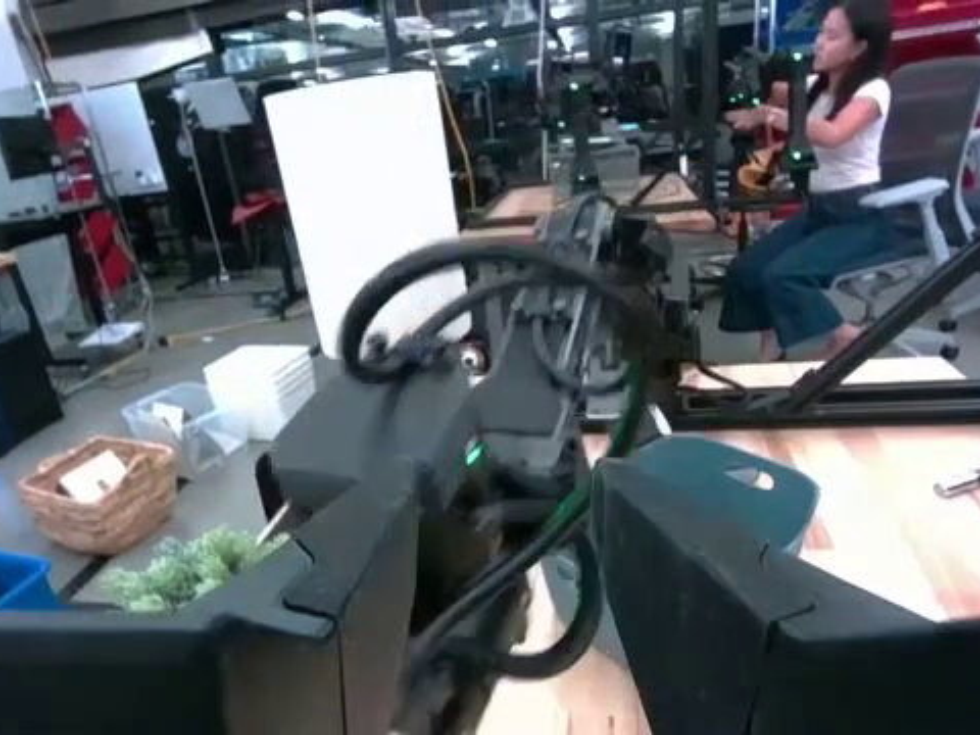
How far to the side of the end effector does the potted plant located at [194, 564] lie?
left by 0.169 metres

My camera shows the potted plant located at [194, 564]; should I move up or down in this frame to point straight at it?
down

